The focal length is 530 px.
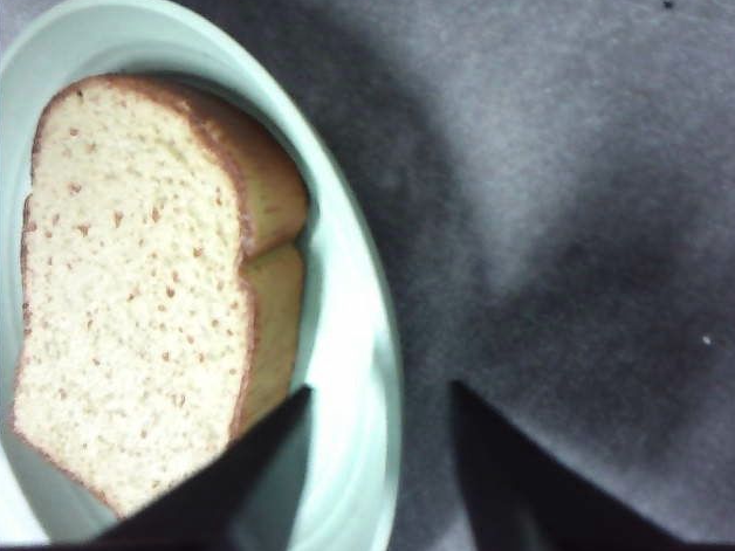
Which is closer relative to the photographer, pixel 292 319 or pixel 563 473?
pixel 563 473

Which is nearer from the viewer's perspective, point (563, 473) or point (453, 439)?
point (563, 473)

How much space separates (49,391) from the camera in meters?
0.19

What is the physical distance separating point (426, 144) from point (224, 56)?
0.06 meters

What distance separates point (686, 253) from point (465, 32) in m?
0.06

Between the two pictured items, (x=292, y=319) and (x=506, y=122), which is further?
(x=292, y=319)

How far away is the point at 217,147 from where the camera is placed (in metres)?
0.13

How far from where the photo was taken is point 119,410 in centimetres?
17.3

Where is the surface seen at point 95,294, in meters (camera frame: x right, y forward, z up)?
(-0.086, 0.170, -0.006)

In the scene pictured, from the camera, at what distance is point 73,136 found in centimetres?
16.0

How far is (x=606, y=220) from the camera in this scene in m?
0.10

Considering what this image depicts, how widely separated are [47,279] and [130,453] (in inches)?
2.58

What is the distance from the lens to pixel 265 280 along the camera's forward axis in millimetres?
135

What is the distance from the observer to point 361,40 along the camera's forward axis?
0.13m

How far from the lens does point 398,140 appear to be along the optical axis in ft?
0.41

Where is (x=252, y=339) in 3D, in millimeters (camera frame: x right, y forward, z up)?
(-30, 136, -17)

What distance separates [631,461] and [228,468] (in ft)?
0.26

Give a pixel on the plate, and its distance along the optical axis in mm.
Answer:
(361, 346), 135 mm
